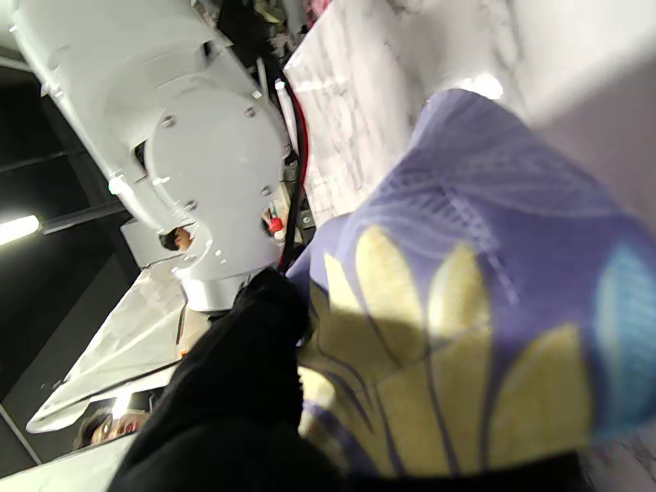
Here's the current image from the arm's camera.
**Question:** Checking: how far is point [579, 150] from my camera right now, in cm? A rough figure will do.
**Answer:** about 15 centimeters

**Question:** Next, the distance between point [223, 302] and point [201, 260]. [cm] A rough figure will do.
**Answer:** about 3 centimeters

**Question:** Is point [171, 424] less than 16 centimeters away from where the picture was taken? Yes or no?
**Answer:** yes

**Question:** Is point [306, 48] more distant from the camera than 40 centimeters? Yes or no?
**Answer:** yes

